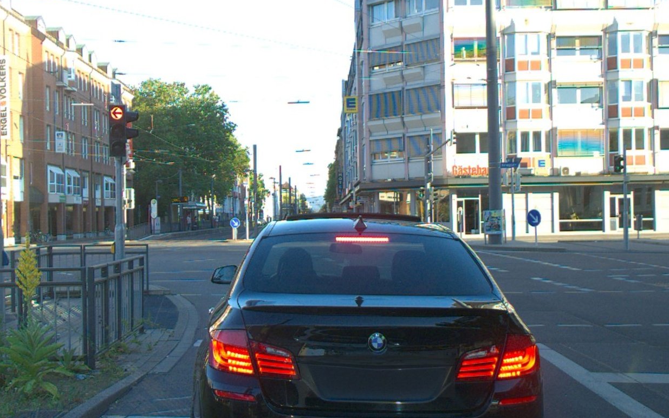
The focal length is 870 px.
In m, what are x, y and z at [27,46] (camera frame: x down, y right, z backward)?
(-13.20, -26.12, -73.19)

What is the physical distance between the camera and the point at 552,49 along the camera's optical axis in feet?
192

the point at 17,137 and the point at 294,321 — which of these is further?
the point at 17,137

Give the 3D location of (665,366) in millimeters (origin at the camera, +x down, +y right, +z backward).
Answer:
(1494, 3276, -8889)

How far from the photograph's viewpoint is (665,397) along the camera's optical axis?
24.4 feet

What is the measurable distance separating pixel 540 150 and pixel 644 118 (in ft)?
23.3

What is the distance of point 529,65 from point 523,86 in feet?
4.52

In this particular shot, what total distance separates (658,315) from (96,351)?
875 centimetres

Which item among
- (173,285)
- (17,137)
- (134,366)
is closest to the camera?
(134,366)

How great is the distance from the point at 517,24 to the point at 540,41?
190 centimetres

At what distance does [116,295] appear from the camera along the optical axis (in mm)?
9293

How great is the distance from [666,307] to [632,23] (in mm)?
48068

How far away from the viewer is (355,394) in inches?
154

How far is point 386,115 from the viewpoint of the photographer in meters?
61.1

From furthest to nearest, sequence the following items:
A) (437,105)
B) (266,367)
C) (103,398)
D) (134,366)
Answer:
(437,105) > (134,366) > (103,398) > (266,367)

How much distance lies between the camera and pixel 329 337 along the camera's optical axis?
4090 millimetres

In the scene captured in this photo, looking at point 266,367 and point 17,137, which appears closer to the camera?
point 266,367

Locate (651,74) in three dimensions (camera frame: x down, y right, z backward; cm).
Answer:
(-840, 2081, -5906)

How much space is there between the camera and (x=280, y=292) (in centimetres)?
414

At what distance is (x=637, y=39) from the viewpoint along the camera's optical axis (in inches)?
2424

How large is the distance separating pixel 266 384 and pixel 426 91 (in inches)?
2186

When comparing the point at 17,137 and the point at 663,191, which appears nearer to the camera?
the point at 663,191

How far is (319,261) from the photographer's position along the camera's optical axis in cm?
418
